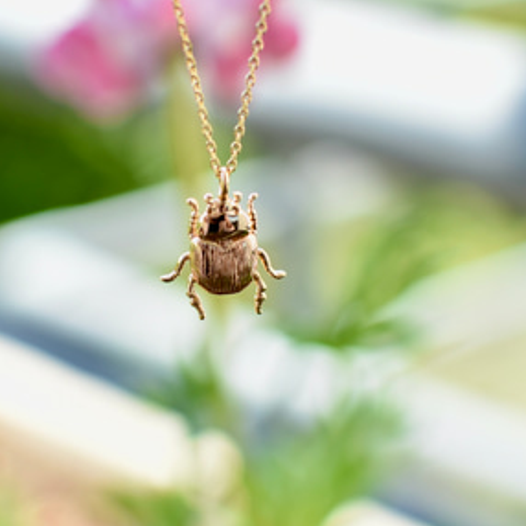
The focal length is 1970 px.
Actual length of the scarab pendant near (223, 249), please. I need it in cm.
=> 1.9cm
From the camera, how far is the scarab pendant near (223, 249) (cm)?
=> 24.8cm
